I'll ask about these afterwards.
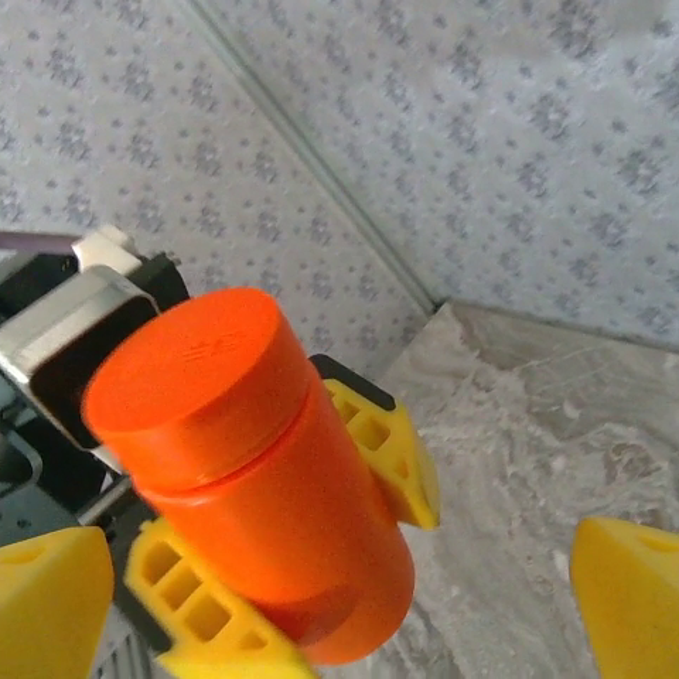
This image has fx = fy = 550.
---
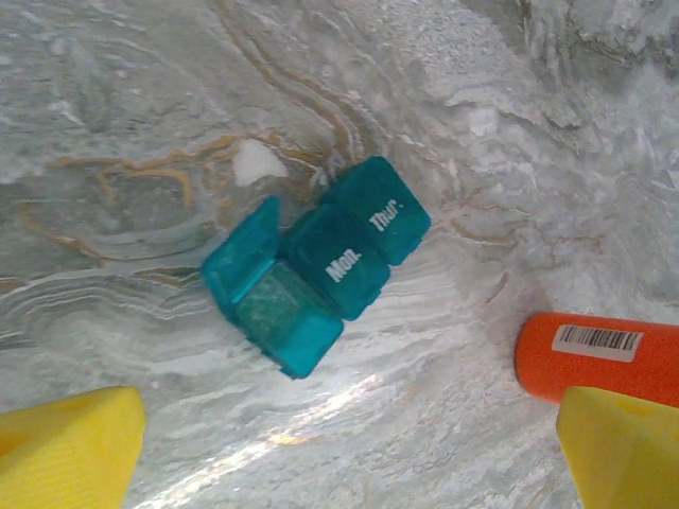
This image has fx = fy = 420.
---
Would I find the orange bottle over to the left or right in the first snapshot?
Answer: left
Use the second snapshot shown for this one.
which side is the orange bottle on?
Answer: right
